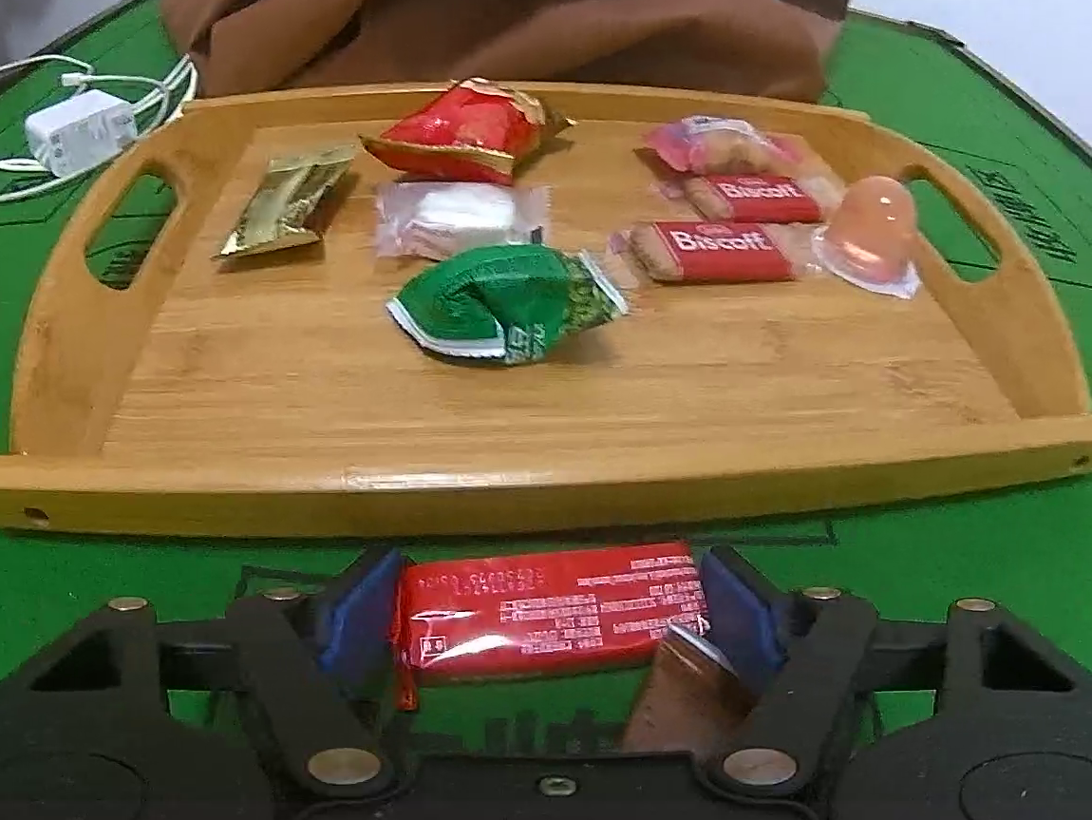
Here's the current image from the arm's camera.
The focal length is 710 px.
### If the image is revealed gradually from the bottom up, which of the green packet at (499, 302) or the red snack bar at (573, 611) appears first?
The red snack bar

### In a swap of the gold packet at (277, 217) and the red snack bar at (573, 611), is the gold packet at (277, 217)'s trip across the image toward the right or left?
Right

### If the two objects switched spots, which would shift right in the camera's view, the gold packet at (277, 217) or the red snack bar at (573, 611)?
The gold packet

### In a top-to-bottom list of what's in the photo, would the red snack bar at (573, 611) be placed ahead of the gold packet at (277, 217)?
No

